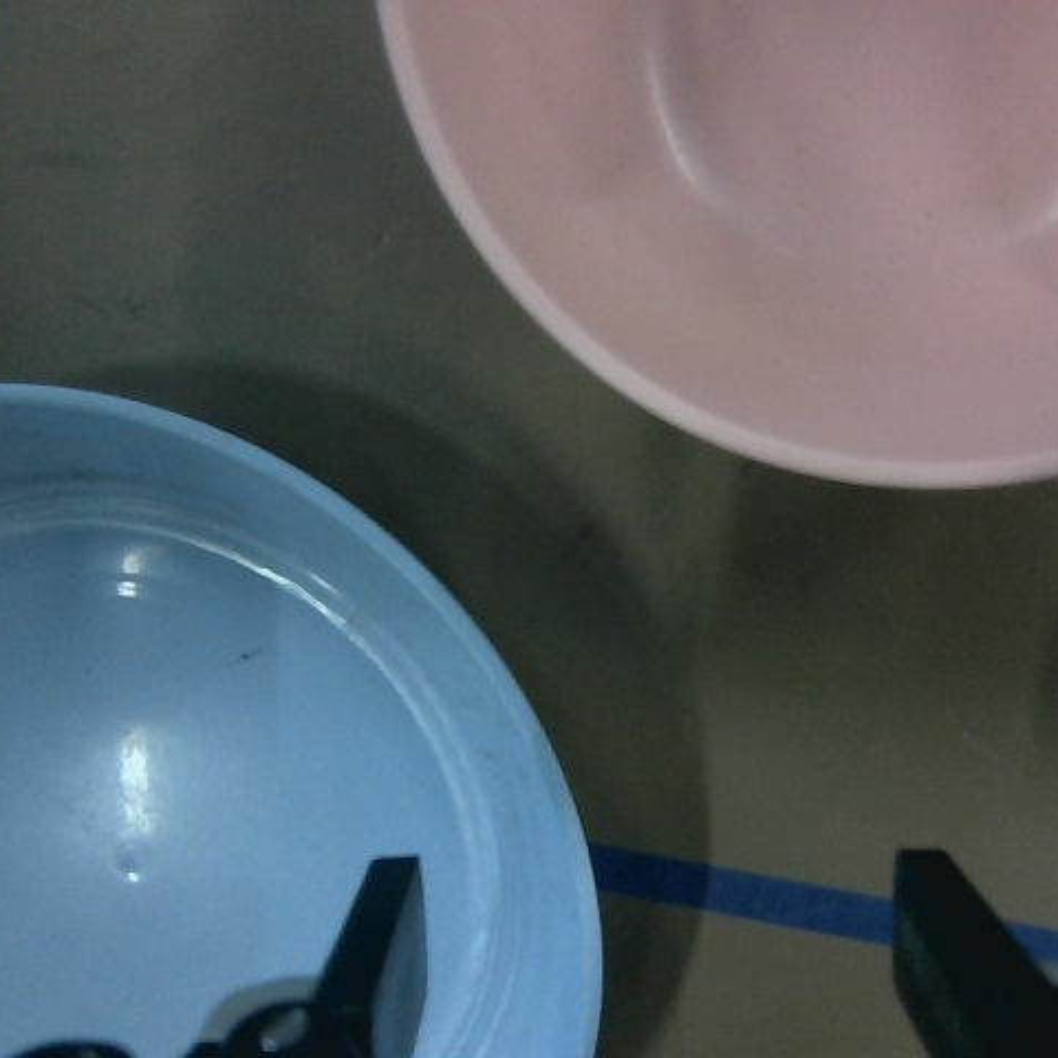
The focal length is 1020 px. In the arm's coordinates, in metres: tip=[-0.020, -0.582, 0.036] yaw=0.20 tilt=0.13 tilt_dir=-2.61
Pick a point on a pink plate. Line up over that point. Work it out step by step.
Pink plate: at (880, 241)
Going straight down, the gripper lands at: (668, 807)
Gap right in the image ≈ 0.035 m
Gap up in the image ≈ 0.103 m
Image right, in the arm's axes = (cos(yaw), sin(yaw)) = (cos(0.20), sin(0.20)) = (0.980, 0.199)
Image up, in the arm's axes = (-sin(yaw), cos(yaw)) = (-0.199, 0.980)
Move = gap right × image right + gap up × image up = 0.035 × (0.980, 0.199) + 0.103 × (-0.199, 0.980) = (0.014, 0.108) m
Target = tip + move = (-0.020, -0.582) + (0.014, 0.108) = (-0.006, -0.474) m
Distance to move = √(0.014² + 0.108²) = 0.109 m
Lined up already (within 0.02 m)? 0.109 ≥ 0.02, so no
